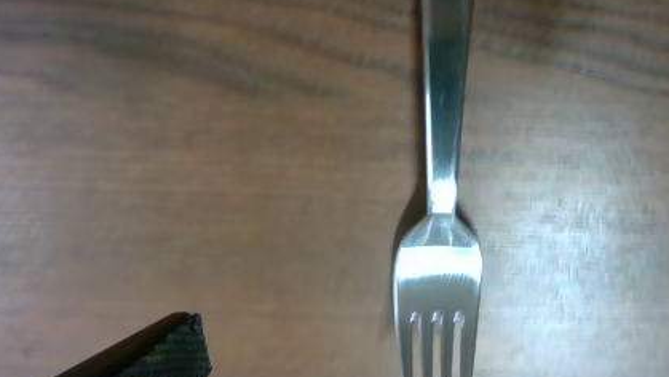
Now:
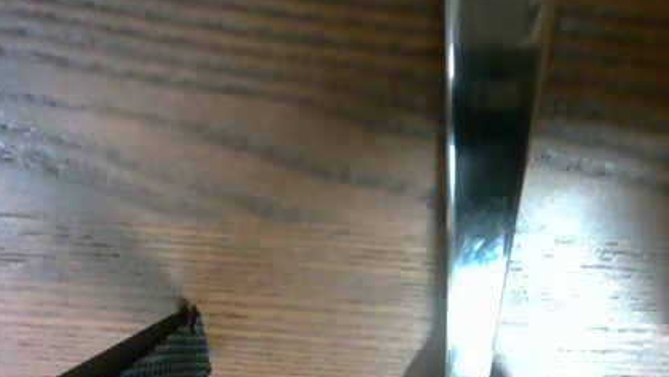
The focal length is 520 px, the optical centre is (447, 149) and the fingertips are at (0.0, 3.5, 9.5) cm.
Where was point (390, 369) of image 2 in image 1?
[389, 219]
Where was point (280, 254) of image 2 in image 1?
[317, 125]
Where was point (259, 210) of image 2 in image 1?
[305, 87]
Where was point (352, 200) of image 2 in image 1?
[363, 79]
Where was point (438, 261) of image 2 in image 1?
[419, 124]
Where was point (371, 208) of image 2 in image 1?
[375, 85]
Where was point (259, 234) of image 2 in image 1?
[303, 107]
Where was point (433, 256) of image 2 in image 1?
[416, 121]
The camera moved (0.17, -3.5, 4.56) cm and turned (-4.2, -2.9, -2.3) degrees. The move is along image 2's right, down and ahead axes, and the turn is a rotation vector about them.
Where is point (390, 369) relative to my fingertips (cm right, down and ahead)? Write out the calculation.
Same point in image 1: (389, 219)
Lens distortion: small
Without the rotation = (389, 219) rotated by (4.2, 2.9, 2.3) degrees = (414, 178)
Shift in y = 178 − 369 = -191 px
Pixels from centre = 178 − 149 = 29 px
Depth = (focal length × move down − pixels from centre × move ahead) ÷ shift = (520 × (-3.5) − 29 × 4.56) ÷ (-191) = (-1820 − 132.24) ÷ (-191) = -1952.24 ÷ (-191) = 10.2 cm
Right of the camera = (x − centre x) × depth ÷ focal length = (390 − 447) × 10.2 ÷ 520 = -1.1 cm
Down from the camera = (y − centre y) × depth ÷ focal length = (369 − 149) × 10.2 ÷ 520 = 4.3 cm
From the fingertips = (right, down, depth) − fingertips = (-1.1, 4.3, 10.2) − (0.0, 3.5, 9.5) = (-1.1, 0.8, 0.7) cm
Would the fingertips close on that exact spot? maybe
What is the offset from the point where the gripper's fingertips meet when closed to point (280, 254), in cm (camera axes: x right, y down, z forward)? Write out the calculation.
Same point in image 1: (317, 125)
Lens distortion: small
Without the rotation = (317, 125) rotated by (4.2, 2.9, 2.3) degrees = (346, 82)
Shift in y = 82 − 254 = -172 px
Pixels from centre = 82 − 149 = -67 px
Depth = (focal length × move down − pixels from centre × move ahead) ÷ shift = (520 × (-3.5) − (-67) × 4.56) ÷ (-172) = (-1820 − (-305.52)) ÷ (-172) = -1514.48 ÷ (-172) = 8.8 cm
Right of the camera = (x − centre x) × depth ÷ focal length = (280 − 447) × 8.8 ÷ 520 = -2.8 cm
Down from the camera = (y − centre y) × depth ÷ focal length = (254 − 149) × 8.8 ÷ 520 = 1.8 cm
From the fingertips = (right, down, depth) − fingertips = (-2.8, 1.8, 8.8) − (0.0, 3.5, 9.5) = (-2.8, -1.7, -0.7) cm
Would the fingertips close on that exact spot? no
